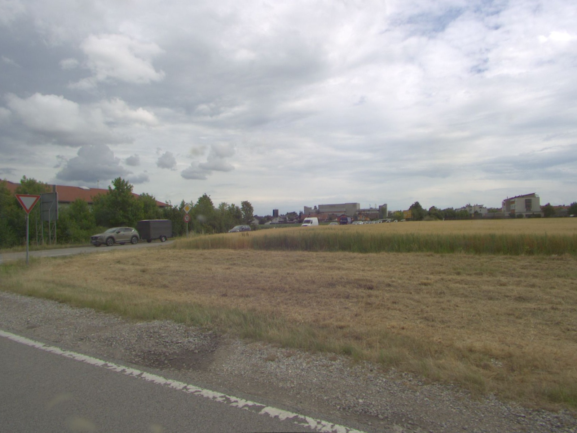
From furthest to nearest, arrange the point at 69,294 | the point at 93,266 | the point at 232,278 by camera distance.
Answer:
the point at 93,266 > the point at 232,278 > the point at 69,294

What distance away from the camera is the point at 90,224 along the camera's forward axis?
1720 inches

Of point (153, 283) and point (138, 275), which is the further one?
point (138, 275)

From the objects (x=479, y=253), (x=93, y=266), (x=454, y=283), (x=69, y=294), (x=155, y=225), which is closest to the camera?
(x=69, y=294)

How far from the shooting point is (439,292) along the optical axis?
8073mm

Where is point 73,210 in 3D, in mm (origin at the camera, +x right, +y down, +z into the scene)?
(-26669, -690, 43599)

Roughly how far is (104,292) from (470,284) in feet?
30.3

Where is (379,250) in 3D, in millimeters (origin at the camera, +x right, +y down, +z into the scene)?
(4636, 1700, 18112)

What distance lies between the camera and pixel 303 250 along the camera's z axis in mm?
19090

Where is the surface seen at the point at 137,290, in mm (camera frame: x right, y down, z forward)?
(-3677, 1741, 8570)

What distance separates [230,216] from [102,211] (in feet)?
87.4

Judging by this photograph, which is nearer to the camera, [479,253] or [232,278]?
[232,278]

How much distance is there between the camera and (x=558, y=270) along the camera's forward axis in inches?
443

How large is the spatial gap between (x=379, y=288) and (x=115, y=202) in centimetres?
4624

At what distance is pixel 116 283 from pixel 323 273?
6116mm

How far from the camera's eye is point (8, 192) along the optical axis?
3791cm

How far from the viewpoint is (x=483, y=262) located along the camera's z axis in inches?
514

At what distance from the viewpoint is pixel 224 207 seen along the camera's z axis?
7941 cm

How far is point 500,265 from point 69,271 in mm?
14989

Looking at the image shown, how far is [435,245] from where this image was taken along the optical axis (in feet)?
57.4

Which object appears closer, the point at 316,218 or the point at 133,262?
the point at 133,262

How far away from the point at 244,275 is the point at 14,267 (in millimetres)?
8640

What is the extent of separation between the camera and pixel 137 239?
113 feet
